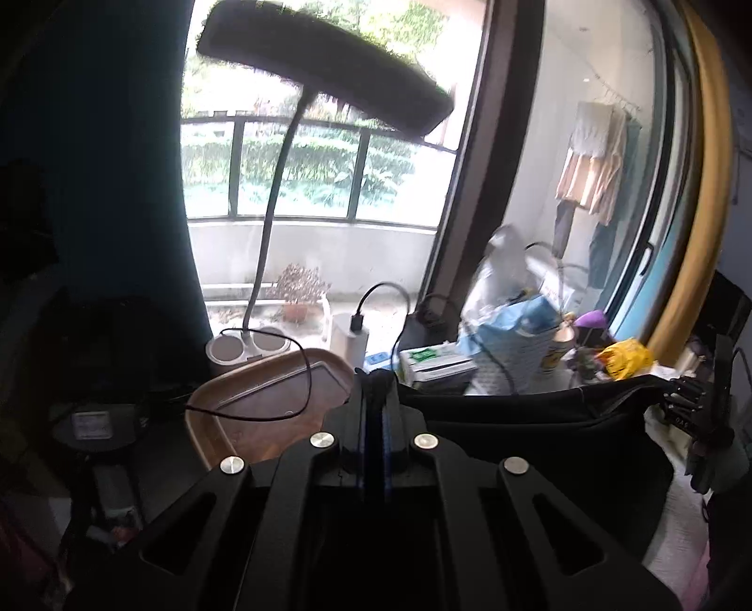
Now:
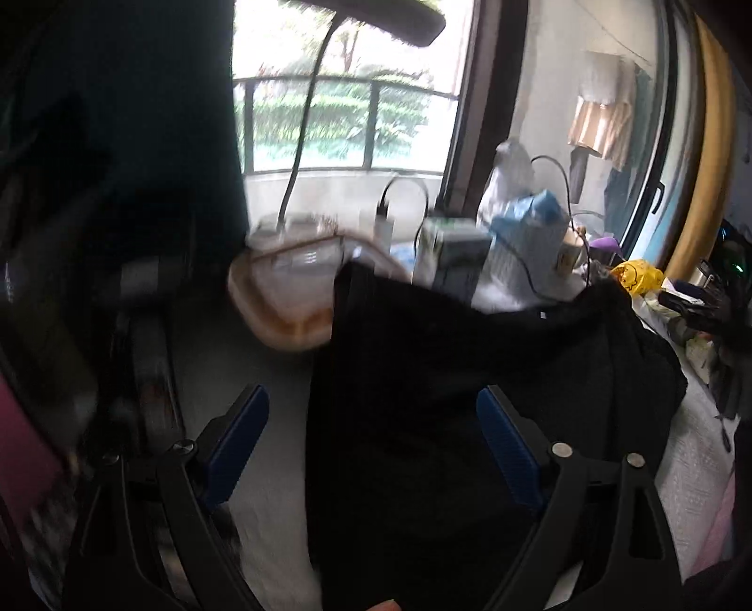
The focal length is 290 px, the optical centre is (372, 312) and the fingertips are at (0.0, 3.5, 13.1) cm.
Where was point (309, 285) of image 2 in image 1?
[272, 427]
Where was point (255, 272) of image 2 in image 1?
[217, 405]
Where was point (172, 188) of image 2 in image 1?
[125, 295]
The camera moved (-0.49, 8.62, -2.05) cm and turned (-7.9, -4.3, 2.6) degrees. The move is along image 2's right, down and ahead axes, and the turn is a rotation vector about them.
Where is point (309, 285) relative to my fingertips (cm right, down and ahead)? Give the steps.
In image 1: (272, 427)
Lens distortion: too large to triangulate
Depth by eye: about 23.9 cm
Right of the camera: about -5.4 cm
Down from the camera: about -2.3 cm
Offset = (right, down, depth) - fingertips = (-5.4, -2.3, 23.9) - (0.0, 3.5, 13.1) = (-5.4, -5.8, 10.8) cm
Would the fingertips close on that exact spot? no
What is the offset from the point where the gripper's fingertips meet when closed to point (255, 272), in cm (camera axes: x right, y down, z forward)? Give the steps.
In image 1: (217, 405)
Lens distortion: too large to triangulate
Depth by eye: about 23.3 cm
Right of the camera: about -10.0 cm
Down from the camera: about -3.4 cm
Offset = (right, down, depth) - fingertips = (-10.0, -3.4, 23.3) - (0.0, 3.5, 13.1) = (-10.0, -6.9, 10.2) cm
Would the fingertips close on that exact spot? no
